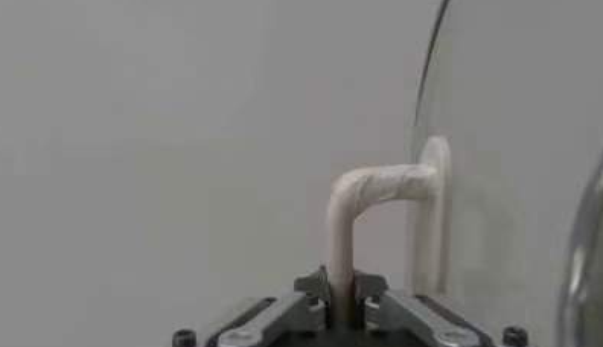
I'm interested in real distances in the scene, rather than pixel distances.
### What's the length of the vector from the spot at pixel [121, 183] to the spot at pixel [25, 264]? A rough figure will do.
13 cm.

### Depth of the spot at pixel [98, 168] from the viewer? A rough figure will do.
54 cm.

### So how far away from us is the spot at pixel [25, 264] in this picture? A rough figure will do.
54 cm.

### For this image, determine the depth of the spot at pixel [297, 219]. A rough figure will do.
52 cm.

### How far is the spot at pixel [15, 216] from me, looking through this camera? A rough figure will do.
54 cm.

